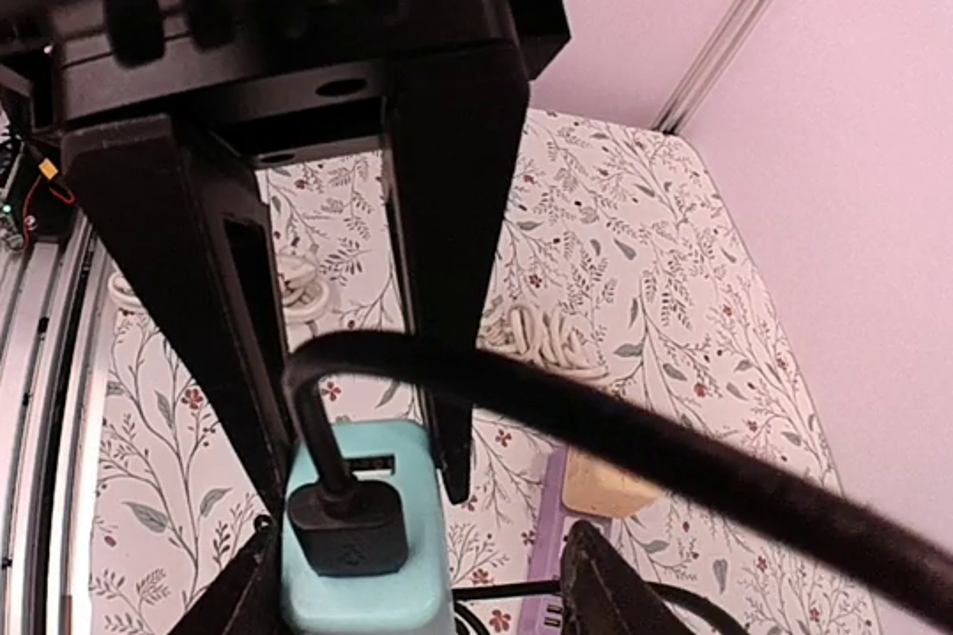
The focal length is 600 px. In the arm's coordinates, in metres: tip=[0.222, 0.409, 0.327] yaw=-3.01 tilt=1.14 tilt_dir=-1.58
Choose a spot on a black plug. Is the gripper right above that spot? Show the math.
Black plug: pixel (352, 535)
Going straight down, the gripper lands at: (423, 549)
Gap right in the picture: about -0.017 m
Gap up in the picture: about -0.003 m
Picture right, in the arm's axes = (cos(yaw), sin(yaw)) = (cos(-3.01), sin(-3.01)) = (-0.991, -0.131)
Picture up, in the arm's axes = (-sin(yaw), cos(yaw)) = (0.131, -0.991)
Move = gap right * picture right + gap up * picture up = -0.017 * (-0.991, -0.131) + (-0.003) * (0.131, -0.991) = (0.016, 0.005) m
Target = tip + move = (0.222, 0.409) + (0.016, 0.005) = (0.238, 0.414) m
Distance to move = sqrt(0.016^2 + 0.005^2) = 0.017 m
Lined up (within 0.02 m)? 0.017 < 0.02, so yes
